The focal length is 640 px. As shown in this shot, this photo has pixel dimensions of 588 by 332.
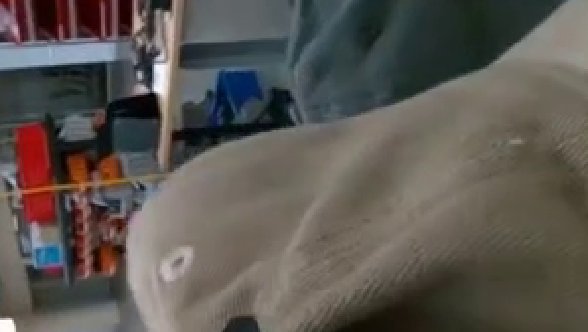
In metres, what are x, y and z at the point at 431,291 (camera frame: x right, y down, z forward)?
(0.020, 0.019, 0.098)

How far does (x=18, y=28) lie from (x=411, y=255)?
524.8cm

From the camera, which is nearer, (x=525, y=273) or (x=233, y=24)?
(x=525, y=273)

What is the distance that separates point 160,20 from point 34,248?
1373mm

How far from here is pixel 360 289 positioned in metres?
0.09

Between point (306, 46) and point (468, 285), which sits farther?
point (306, 46)

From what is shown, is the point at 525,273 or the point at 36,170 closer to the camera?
the point at 525,273

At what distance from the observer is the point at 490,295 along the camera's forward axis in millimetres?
99

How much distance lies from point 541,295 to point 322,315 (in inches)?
1.39

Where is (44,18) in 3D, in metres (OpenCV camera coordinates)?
(-1.871, -1.098, 4.721)

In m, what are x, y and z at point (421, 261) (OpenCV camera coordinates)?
(0.018, 0.014, 0.095)

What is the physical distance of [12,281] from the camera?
192.44 inches

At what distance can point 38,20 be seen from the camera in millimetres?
4695

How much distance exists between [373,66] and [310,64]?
33 millimetres

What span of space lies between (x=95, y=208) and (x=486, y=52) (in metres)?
2.79

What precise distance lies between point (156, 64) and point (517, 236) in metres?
2.47

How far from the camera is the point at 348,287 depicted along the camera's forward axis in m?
0.09

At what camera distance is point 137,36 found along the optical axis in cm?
267.5

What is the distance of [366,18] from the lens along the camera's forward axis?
10.70 inches

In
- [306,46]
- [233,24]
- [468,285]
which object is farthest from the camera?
[233,24]

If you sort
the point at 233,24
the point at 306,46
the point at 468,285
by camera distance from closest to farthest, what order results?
the point at 468,285
the point at 306,46
the point at 233,24

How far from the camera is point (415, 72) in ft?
0.86

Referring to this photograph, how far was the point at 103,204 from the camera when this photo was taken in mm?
2848
